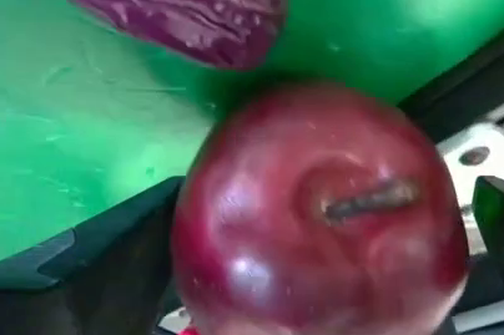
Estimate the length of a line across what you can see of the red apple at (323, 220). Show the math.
Real size ≈ 6.1 cm
Endpoints: (175, 220), (460, 220)
Apparent size = 460 - 175 = 285 px
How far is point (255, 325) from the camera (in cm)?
7.5
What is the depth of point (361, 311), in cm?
7.5
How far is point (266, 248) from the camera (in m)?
0.075
